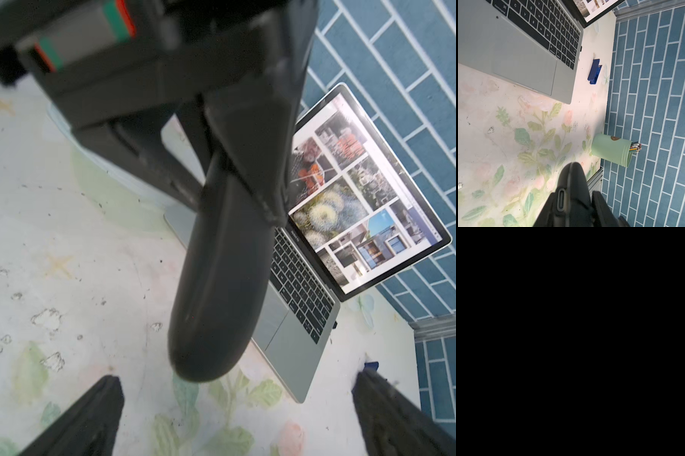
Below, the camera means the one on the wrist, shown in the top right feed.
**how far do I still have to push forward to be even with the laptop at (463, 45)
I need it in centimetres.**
13.6 cm

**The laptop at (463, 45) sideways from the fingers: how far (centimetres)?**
left by 15.3 cm

